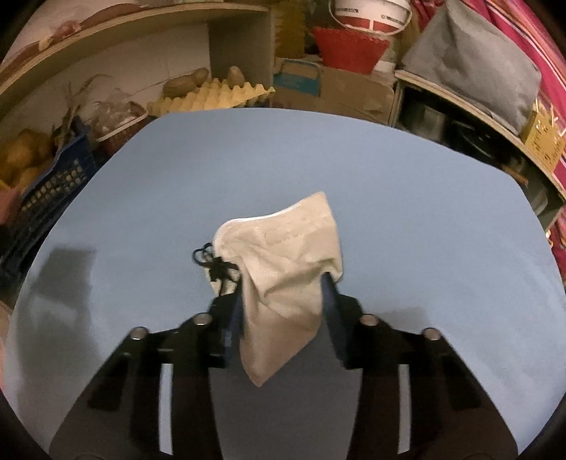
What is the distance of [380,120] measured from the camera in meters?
0.458

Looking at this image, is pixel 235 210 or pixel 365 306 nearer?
pixel 365 306

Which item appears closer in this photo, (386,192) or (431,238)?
(431,238)

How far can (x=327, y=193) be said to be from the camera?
18.4 cm

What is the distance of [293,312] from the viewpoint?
0.110m

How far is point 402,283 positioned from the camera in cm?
13.1

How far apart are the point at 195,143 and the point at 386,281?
248mm

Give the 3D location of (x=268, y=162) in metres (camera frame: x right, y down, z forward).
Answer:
(-0.014, -0.062, 0.211)

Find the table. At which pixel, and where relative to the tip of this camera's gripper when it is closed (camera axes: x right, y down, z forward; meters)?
[389,184], offset (0.104, -0.076, 0.065)

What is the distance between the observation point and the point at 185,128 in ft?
0.884

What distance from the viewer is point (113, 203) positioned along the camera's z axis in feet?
0.584

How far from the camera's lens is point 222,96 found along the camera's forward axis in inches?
19.92

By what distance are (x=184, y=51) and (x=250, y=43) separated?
0.222 meters

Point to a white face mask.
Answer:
(283,262)

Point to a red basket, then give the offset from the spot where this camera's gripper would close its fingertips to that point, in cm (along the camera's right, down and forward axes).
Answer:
[347, 46], offset (17.4, -52.2, 29.8)

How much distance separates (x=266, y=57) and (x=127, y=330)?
677mm

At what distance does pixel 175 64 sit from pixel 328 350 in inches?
30.99

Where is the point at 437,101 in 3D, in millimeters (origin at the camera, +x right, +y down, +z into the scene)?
(518, -416, 508)

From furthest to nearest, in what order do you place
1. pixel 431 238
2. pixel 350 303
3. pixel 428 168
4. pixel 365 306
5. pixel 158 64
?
pixel 158 64
pixel 428 168
pixel 431 238
pixel 365 306
pixel 350 303

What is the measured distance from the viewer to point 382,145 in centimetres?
23.7
